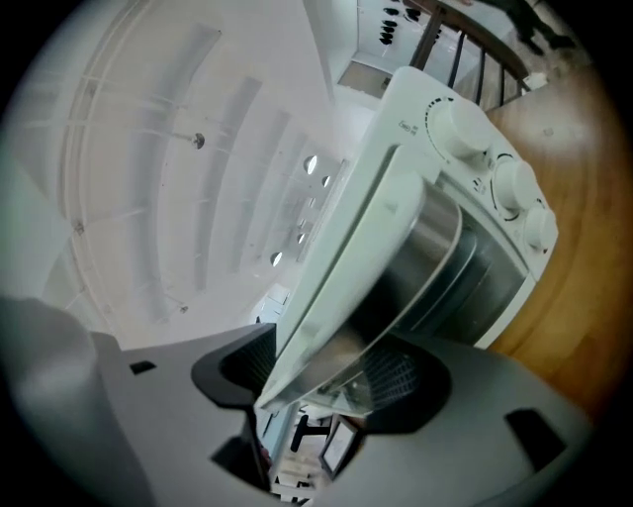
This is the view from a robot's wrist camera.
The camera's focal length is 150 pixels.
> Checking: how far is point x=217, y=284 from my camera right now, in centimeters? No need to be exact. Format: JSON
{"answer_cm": 412}
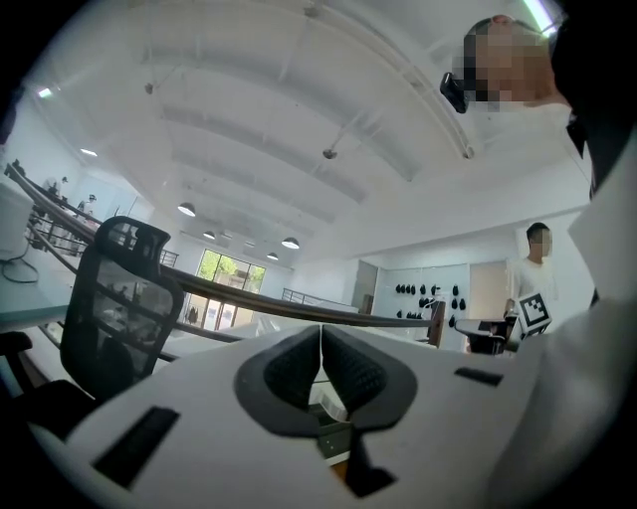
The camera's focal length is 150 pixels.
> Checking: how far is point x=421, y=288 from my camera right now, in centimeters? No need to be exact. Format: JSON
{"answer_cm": 348}
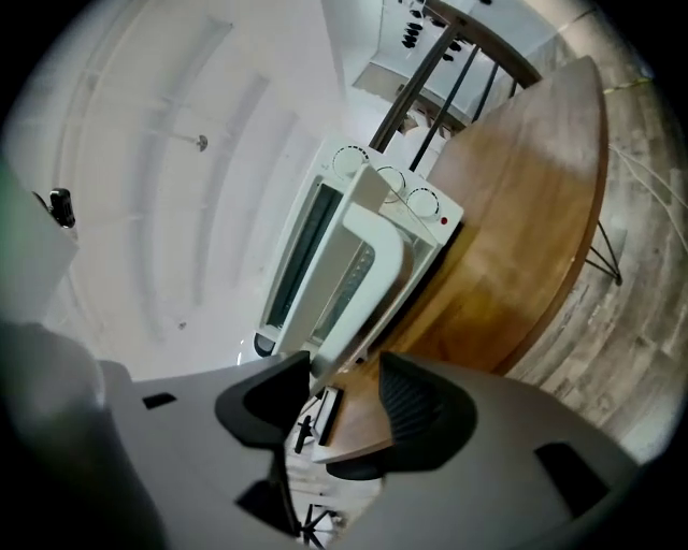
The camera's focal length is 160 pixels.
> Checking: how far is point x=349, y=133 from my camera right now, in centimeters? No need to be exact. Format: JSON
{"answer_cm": 339}
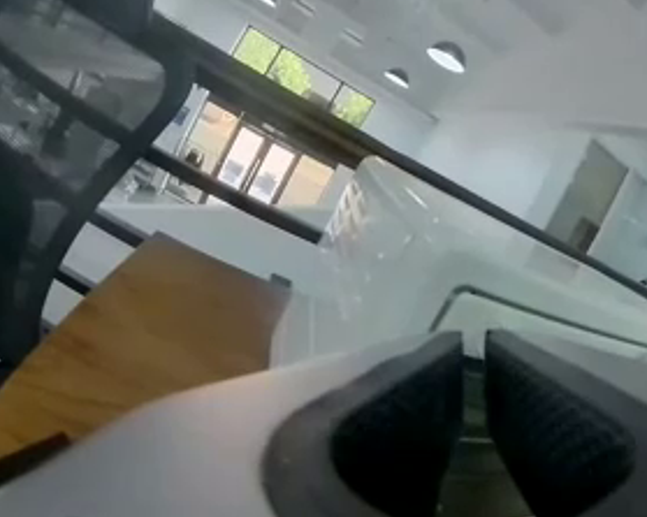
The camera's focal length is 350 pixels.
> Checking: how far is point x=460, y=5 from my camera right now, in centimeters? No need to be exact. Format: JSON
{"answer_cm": 372}
